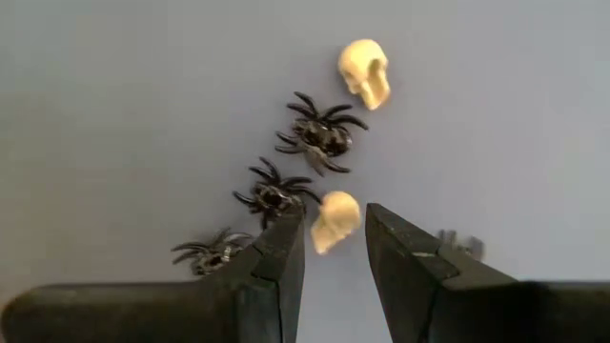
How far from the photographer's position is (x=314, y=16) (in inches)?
4.63

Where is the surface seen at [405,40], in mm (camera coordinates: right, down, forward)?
(41, -52, 124)

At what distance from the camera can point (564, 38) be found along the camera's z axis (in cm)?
13.4

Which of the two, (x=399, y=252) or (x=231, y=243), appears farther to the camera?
(x=231, y=243)

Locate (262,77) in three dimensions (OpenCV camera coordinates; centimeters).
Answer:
(-1.6, -3.5, 11.8)

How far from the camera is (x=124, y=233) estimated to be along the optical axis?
0.385 feet

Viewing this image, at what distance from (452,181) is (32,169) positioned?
6.46 inches

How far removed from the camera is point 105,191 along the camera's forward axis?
0.375 feet

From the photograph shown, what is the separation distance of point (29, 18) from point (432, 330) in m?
0.152

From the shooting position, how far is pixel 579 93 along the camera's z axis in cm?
13.8

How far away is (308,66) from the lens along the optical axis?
4.71 inches

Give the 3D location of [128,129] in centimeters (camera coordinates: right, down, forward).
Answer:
(-6.5, -1.5, 11.3)

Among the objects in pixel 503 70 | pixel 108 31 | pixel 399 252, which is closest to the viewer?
pixel 399 252

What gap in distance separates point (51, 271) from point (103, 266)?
0.018 meters

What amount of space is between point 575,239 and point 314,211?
13.0 centimetres

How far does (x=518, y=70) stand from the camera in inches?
5.22

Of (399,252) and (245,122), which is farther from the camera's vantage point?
(245,122)

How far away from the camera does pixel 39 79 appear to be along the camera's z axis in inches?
4.20

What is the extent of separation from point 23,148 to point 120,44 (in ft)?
0.166

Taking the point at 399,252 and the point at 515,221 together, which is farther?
the point at 515,221

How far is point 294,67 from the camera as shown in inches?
4.68

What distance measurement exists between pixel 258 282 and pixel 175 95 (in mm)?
84

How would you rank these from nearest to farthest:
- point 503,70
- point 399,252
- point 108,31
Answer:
point 399,252
point 108,31
point 503,70
